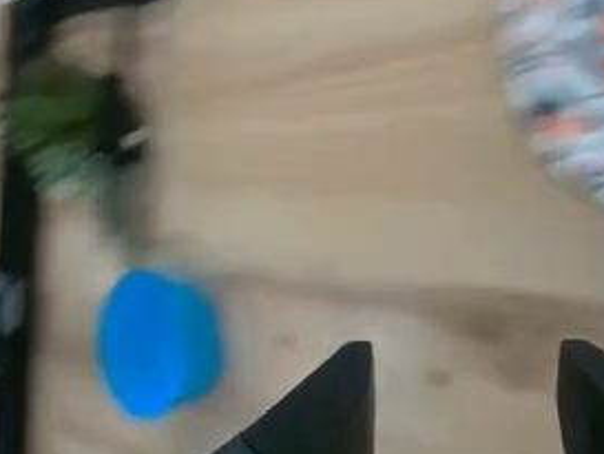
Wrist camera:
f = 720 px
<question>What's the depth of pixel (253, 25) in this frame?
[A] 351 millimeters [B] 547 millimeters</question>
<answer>[A] 351 millimeters</answer>
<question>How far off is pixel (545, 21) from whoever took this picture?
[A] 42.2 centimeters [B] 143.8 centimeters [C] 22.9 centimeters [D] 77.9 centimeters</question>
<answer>[C] 22.9 centimeters</answer>
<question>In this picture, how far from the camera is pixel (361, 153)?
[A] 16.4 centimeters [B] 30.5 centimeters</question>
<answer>[B] 30.5 centimeters</answer>
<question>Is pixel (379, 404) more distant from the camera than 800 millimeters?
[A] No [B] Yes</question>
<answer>[A] No</answer>
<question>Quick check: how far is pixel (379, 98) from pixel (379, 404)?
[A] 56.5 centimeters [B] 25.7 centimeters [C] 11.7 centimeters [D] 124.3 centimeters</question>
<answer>[B] 25.7 centimeters</answer>
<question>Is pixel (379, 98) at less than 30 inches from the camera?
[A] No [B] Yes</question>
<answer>[B] Yes</answer>
